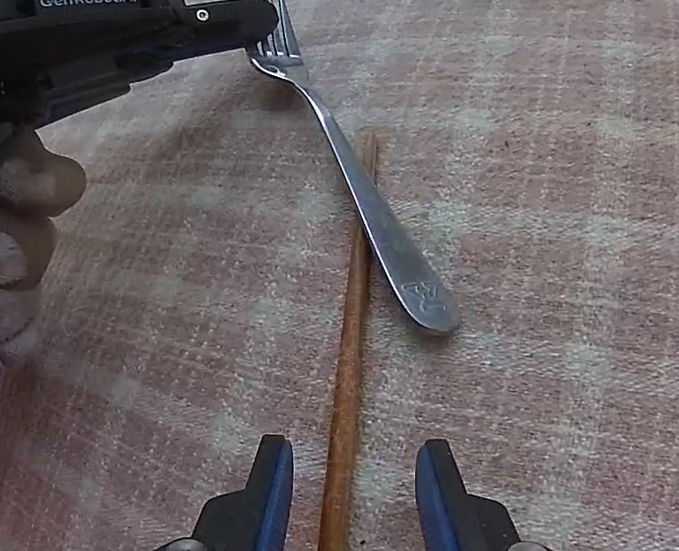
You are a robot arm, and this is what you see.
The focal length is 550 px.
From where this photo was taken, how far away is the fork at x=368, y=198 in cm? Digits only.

17.4

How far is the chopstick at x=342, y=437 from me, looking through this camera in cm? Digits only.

14.4

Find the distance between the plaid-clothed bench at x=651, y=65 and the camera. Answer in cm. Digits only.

16.1

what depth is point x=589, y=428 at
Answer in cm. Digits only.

12.2

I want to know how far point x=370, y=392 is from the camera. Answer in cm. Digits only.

14.9

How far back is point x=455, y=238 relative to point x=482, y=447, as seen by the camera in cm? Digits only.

3.0

